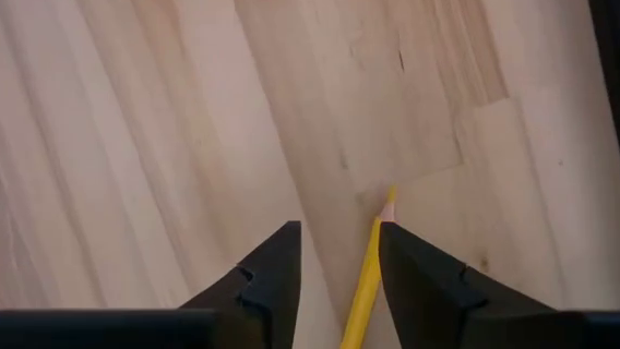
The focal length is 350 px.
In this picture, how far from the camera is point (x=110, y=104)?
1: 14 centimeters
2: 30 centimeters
1
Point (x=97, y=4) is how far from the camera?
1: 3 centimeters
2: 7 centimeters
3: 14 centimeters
3
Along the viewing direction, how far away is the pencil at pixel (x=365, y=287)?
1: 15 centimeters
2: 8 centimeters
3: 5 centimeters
1
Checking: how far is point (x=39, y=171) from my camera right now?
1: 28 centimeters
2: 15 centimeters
2
